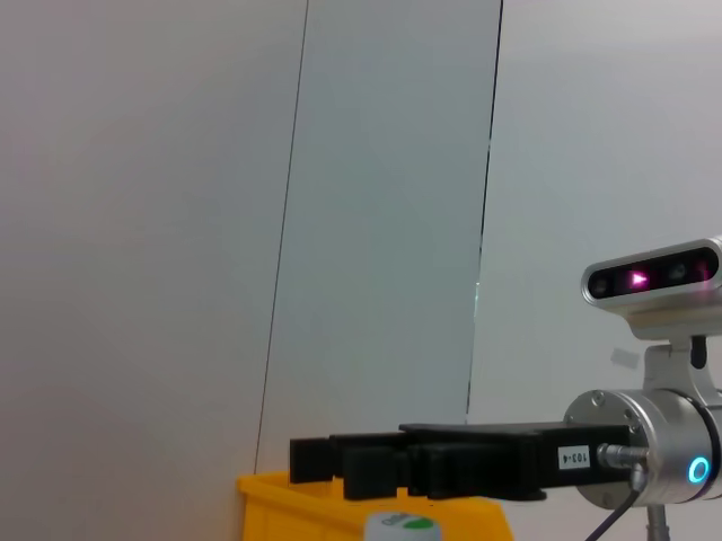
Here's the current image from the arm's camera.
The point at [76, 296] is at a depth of 0.449 meters.
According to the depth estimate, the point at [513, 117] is 0.976 meters from the camera.
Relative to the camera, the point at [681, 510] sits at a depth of 0.799 meters.
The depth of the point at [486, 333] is 0.959 meters.
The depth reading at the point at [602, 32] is 0.921 meters.
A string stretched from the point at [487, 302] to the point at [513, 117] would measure 0.265 meters.
